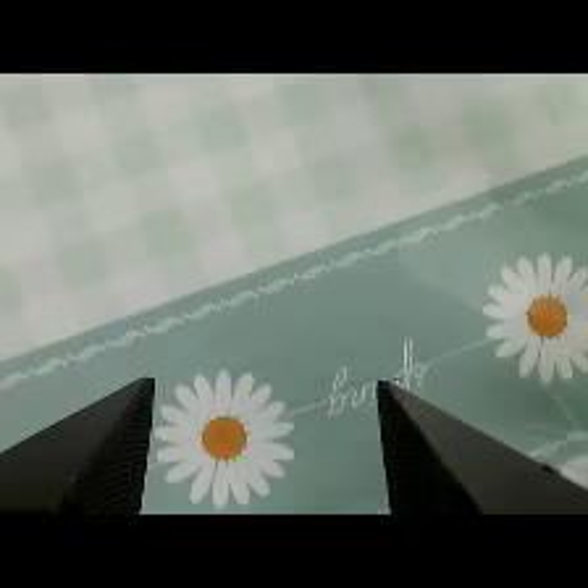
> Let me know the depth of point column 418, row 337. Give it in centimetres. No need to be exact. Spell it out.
fifty-seven centimetres
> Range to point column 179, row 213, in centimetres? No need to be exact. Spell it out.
fifty-six centimetres
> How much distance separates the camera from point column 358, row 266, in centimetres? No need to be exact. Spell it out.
fifty-seven centimetres
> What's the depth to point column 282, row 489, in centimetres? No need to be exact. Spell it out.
fifty-five centimetres
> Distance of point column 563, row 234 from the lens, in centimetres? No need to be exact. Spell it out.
fifty-nine centimetres
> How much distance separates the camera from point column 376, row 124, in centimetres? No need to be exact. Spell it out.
fifty-eight centimetres
